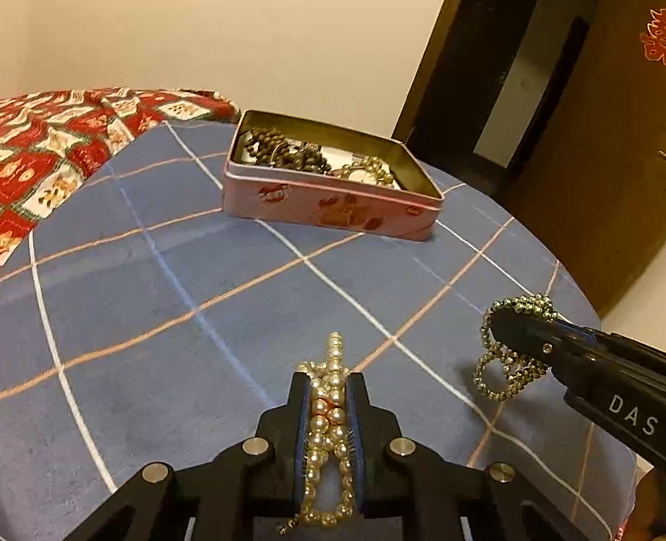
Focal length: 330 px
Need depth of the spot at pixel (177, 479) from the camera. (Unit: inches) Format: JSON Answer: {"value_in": 2.4}
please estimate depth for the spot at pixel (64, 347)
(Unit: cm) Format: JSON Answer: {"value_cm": 12.8}
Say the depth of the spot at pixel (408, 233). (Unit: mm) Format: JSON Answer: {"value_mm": 302}
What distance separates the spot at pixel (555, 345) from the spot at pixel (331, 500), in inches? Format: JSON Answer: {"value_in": 4.3}
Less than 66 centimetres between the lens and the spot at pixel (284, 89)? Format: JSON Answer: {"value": false}
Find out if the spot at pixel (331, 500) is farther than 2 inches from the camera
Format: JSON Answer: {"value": true}
